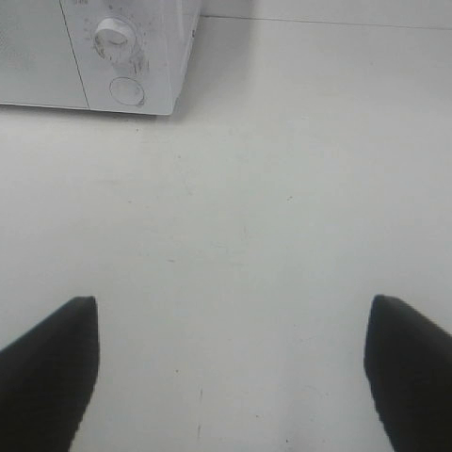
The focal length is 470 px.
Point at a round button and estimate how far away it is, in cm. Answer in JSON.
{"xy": [125, 89], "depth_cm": 49.5}
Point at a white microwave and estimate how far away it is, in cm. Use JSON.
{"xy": [104, 56], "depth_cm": 44.5}
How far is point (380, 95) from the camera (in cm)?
57.6
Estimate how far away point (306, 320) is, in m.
0.383
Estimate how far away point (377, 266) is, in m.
0.417
